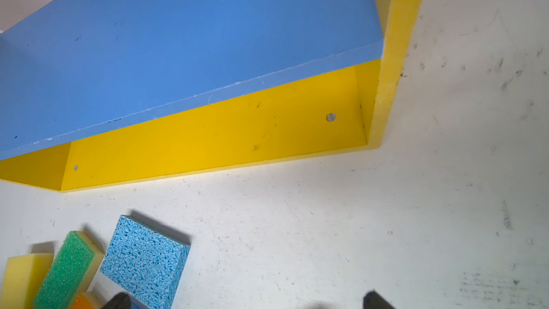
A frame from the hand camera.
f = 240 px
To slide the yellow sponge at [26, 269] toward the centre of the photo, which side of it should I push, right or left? Left
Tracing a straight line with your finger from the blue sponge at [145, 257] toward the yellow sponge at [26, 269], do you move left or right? Left
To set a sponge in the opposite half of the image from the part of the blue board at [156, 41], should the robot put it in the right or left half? Right
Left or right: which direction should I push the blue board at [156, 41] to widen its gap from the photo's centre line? Left
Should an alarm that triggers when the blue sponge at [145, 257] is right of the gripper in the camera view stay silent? Yes
